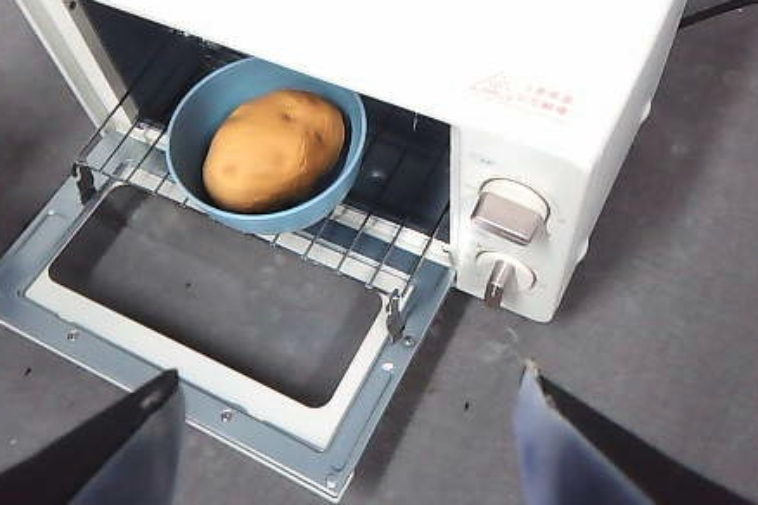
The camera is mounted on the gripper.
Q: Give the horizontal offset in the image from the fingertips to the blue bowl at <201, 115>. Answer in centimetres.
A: Left: 8.9 centimetres.
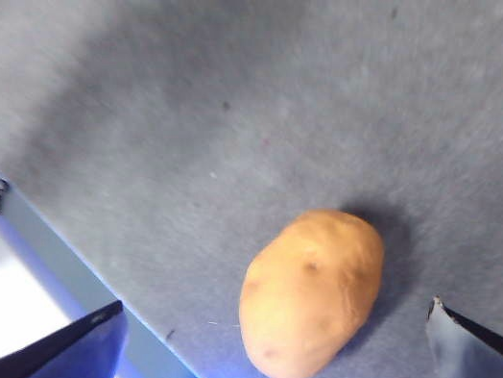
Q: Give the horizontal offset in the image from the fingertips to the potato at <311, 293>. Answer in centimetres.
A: Right: 1.5 centimetres.
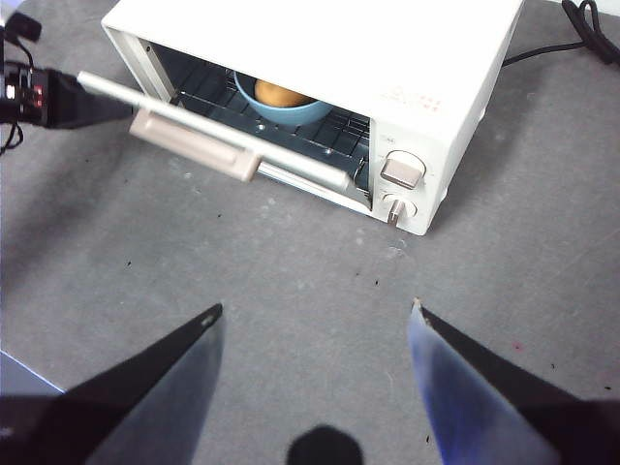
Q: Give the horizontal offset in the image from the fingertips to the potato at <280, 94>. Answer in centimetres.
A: Left: 3.3 centimetres.
